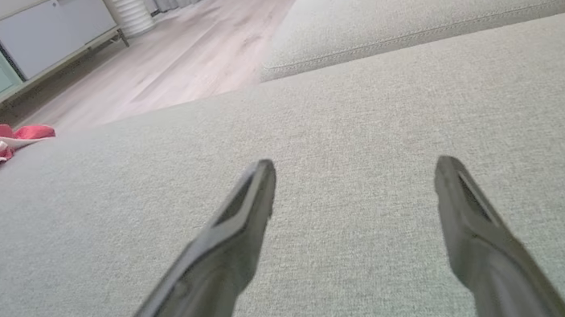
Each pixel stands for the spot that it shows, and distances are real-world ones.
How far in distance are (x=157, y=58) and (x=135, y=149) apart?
7.372ft

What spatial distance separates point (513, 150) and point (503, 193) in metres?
0.04

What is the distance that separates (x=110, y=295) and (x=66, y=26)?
2814 millimetres

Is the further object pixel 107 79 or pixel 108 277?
pixel 107 79

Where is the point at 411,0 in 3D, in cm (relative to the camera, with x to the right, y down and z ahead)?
(20.6, -25.6, 60.2)

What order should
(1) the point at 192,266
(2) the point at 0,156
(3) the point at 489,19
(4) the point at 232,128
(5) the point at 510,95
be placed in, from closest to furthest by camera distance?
(1) the point at 192,266 → (5) the point at 510,95 → (4) the point at 232,128 → (3) the point at 489,19 → (2) the point at 0,156

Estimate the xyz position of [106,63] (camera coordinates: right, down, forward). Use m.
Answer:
(-1.180, -0.649, 2.875)

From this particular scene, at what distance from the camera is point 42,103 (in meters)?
2.51

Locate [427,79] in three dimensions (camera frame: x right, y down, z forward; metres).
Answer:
(0.126, -0.069, 0.326)

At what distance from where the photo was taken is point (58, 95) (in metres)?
2.56

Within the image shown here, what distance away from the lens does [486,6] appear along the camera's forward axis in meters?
0.53

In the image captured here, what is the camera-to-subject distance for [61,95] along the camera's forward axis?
2.53m

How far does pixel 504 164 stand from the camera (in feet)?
0.70

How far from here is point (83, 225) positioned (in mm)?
333

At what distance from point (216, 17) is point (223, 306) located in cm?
311.7

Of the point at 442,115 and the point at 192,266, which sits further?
the point at 442,115

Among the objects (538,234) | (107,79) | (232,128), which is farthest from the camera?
(107,79)

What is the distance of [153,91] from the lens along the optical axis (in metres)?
1.95

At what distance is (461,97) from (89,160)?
37.5cm

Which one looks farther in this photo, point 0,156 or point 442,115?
point 0,156

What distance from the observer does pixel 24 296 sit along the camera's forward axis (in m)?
0.29

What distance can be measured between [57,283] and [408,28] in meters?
0.51

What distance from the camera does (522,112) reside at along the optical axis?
0.24 m
